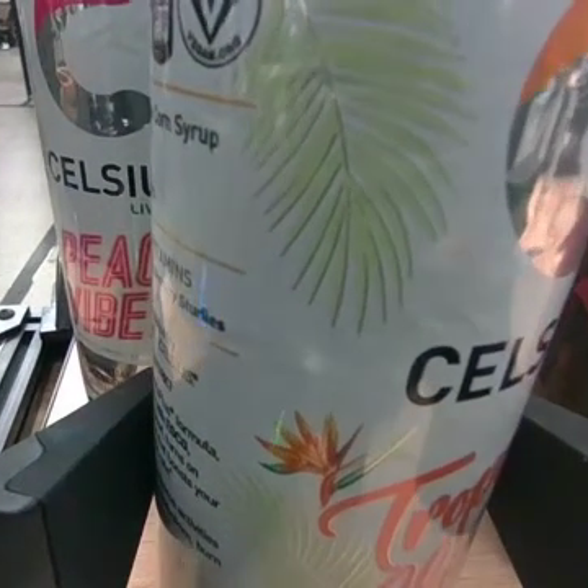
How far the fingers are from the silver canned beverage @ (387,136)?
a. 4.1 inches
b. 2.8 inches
b. 2.8 inches
